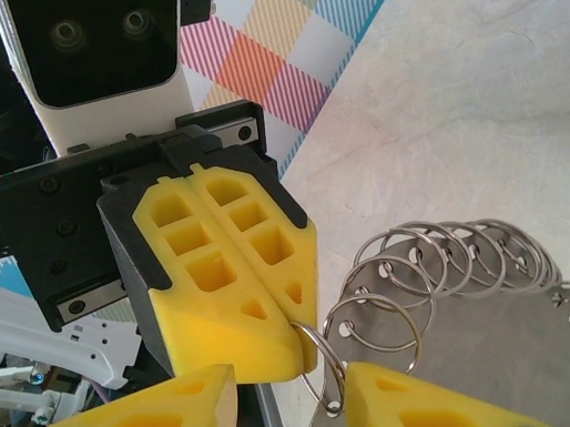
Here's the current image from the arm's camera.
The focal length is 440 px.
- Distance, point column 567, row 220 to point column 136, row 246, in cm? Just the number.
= 26.8
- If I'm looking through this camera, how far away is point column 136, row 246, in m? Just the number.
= 0.113
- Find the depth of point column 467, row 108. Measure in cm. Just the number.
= 39.7
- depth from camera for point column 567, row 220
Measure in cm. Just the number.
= 27.2
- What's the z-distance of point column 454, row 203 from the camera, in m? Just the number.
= 0.361
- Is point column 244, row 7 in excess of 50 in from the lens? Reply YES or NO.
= NO
